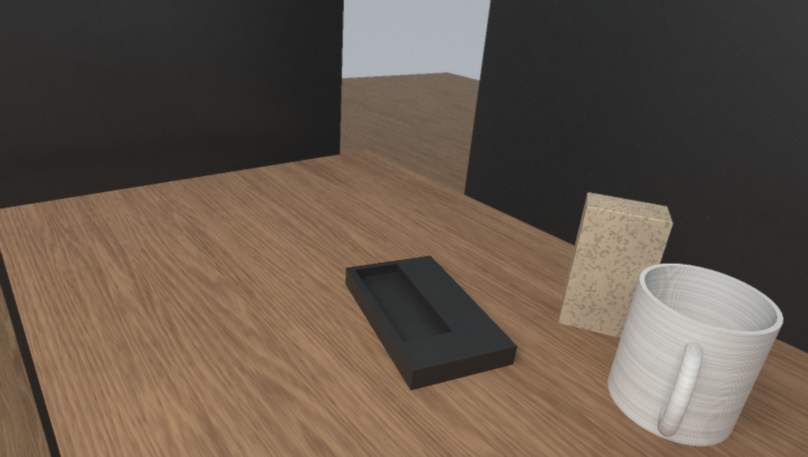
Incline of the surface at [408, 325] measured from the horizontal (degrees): 0°
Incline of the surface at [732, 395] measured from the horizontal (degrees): 90°
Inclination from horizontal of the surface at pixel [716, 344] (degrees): 90°
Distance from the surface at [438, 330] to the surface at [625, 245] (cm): 16.0 cm
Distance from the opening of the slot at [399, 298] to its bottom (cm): 0.9 cm
